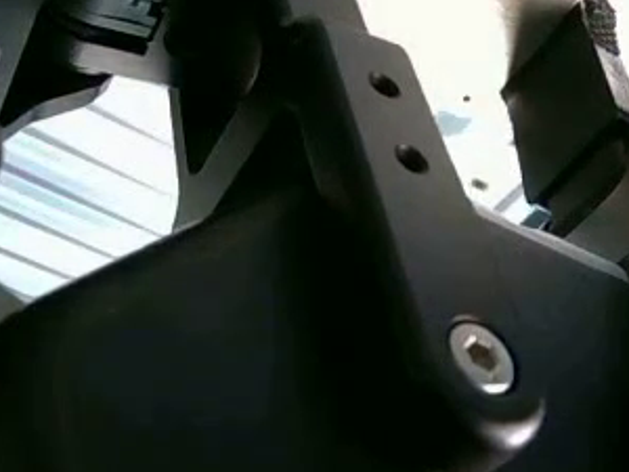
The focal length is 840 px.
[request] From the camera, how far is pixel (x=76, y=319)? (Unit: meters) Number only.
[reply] 0.065
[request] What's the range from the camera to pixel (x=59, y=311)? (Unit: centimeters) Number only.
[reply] 6.6
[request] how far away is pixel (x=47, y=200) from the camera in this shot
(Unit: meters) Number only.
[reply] 0.560
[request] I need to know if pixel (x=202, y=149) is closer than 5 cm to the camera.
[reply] No
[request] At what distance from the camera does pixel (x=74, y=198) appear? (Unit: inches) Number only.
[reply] 21.9
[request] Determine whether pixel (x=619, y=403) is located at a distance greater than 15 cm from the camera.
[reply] No
